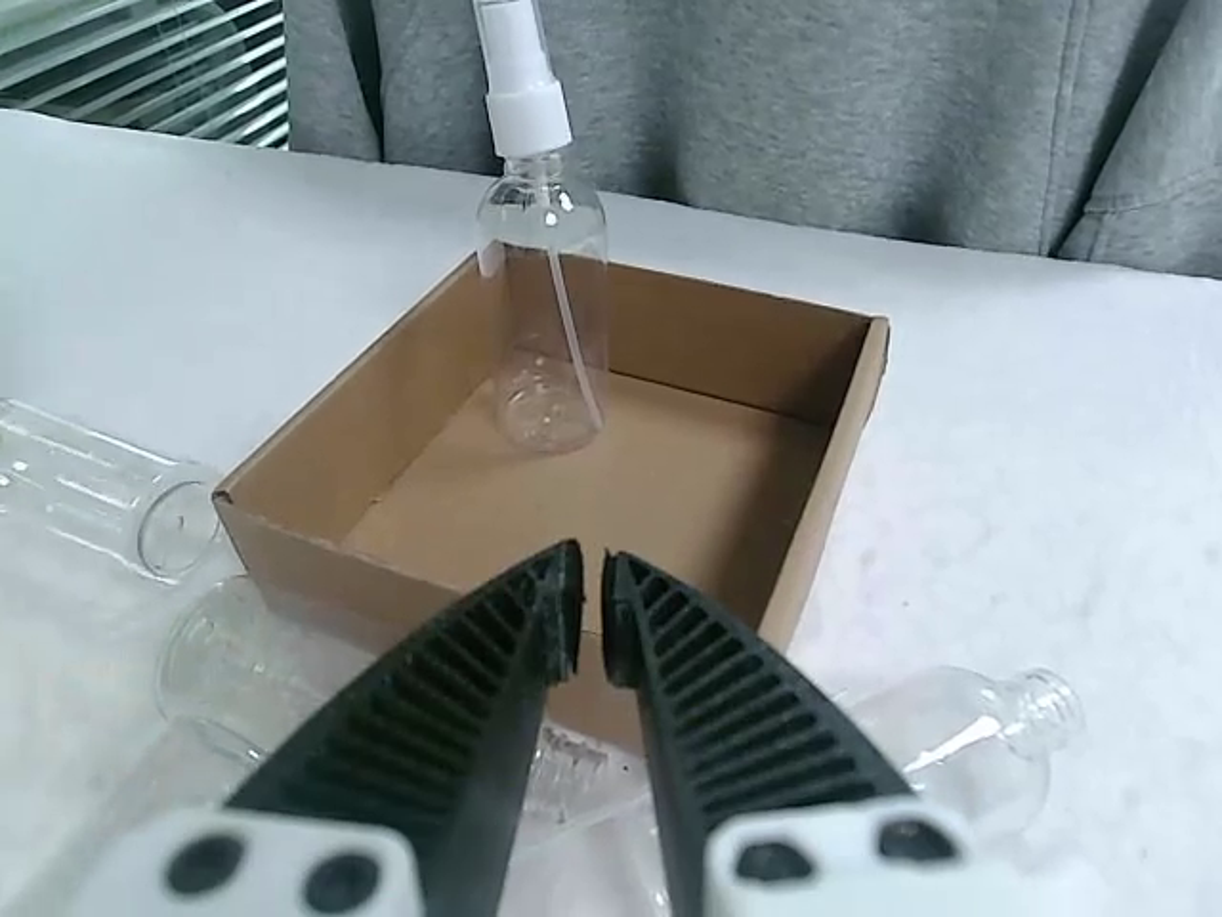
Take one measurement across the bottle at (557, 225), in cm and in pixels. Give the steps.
Actual size ≈ 3.9 cm
Endpoints: (479, 227), (605, 225)
Apparent size = √((605 - 479)² + (227 - 225)²) = 126 px
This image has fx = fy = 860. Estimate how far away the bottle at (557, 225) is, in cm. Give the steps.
Distance = focal length · actual size / apparent size = 860 · 3.9 / 126 = 26.6 cm
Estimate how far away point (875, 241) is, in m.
0.417
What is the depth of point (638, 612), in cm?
11.9
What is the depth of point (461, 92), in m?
0.466
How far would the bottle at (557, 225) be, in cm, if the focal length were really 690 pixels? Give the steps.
Distance = focal length · actual size / apparent size = 690 · 3.9 / 126 = 21.4 cm
